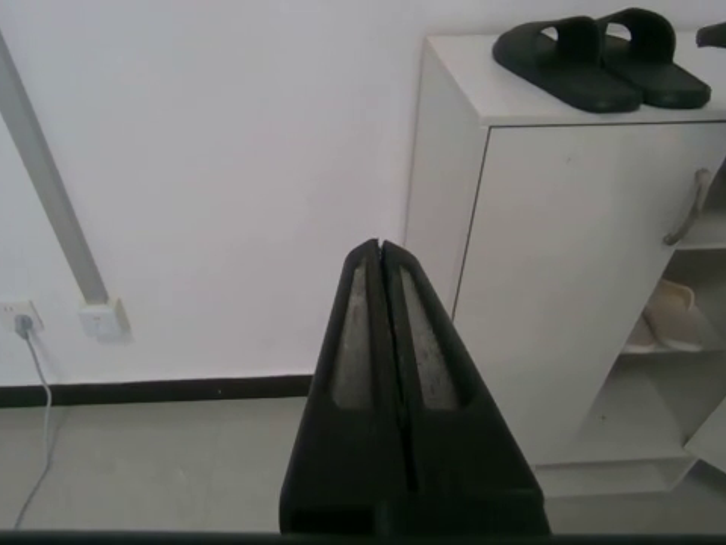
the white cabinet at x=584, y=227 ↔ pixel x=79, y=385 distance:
105.6 centimetres
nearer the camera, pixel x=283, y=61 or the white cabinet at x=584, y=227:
The white cabinet at x=584, y=227
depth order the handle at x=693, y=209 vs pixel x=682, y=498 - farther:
Pixel x=682, y=498
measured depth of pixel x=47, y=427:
105.2 centimetres
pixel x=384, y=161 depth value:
81.1 centimetres
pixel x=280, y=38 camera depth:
68.9 centimetres
